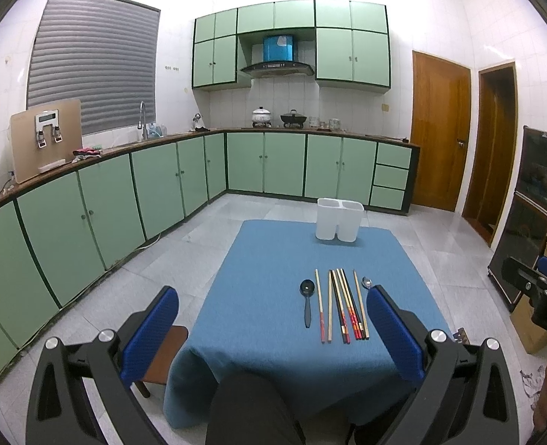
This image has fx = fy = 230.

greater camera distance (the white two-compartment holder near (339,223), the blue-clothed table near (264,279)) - The white two-compartment holder.
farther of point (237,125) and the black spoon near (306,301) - Point (237,125).
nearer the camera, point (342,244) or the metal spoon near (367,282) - The metal spoon near (367,282).
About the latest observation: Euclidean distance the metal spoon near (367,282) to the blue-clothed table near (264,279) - 0.267 metres.
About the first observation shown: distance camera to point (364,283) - 0.541 metres.
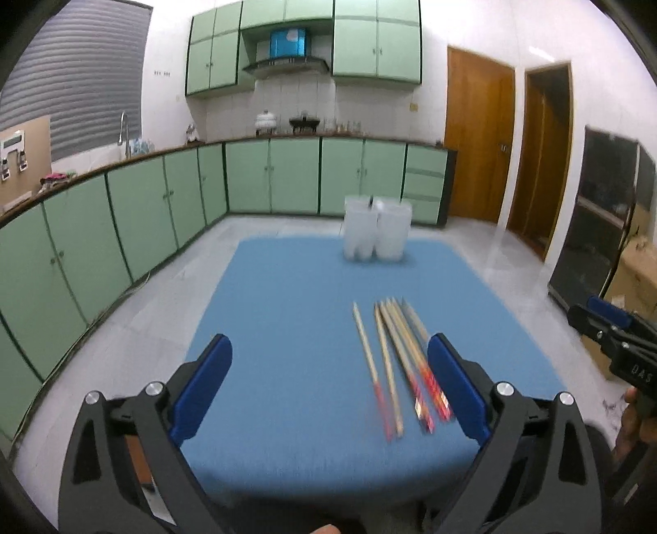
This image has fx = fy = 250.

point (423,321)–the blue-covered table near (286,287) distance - 0.252 metres.
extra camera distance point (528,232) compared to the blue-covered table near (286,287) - 1.934 metres.
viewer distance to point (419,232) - 2.143 metres.
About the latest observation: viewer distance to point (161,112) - 1.619 metres.
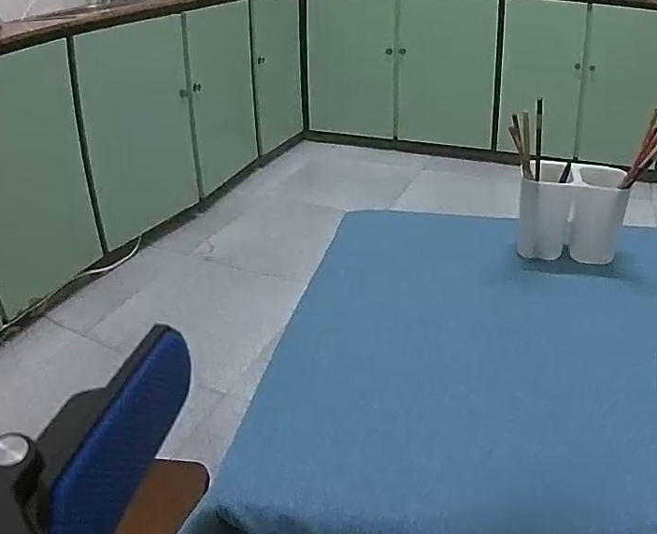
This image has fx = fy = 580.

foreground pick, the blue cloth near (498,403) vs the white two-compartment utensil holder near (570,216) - The blue cloth.
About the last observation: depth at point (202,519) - 0.466 metres.
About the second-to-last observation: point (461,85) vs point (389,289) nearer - Point (389,289).
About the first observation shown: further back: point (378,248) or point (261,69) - Point (261,69).
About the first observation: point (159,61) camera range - 1.772 metres.
